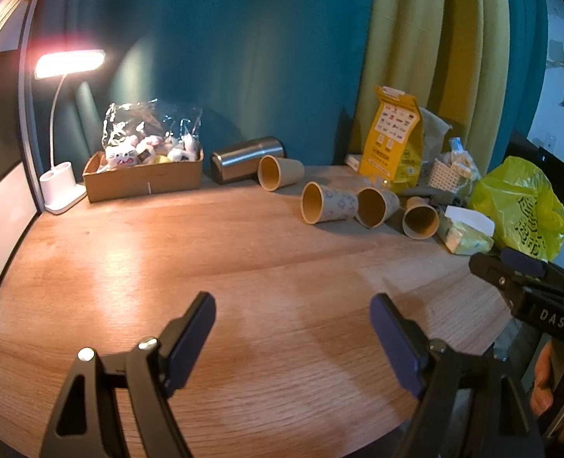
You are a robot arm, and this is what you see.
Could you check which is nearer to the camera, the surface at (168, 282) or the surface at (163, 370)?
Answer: The surface at (163, 370)
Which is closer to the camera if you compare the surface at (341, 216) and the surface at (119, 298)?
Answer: The surface at (119, 298)
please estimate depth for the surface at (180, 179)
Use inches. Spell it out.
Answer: Seventeen inches
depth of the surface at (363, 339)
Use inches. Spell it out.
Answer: Nine inches
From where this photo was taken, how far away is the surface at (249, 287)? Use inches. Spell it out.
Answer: Eleven inches
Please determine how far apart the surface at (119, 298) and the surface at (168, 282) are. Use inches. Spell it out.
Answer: Three inches
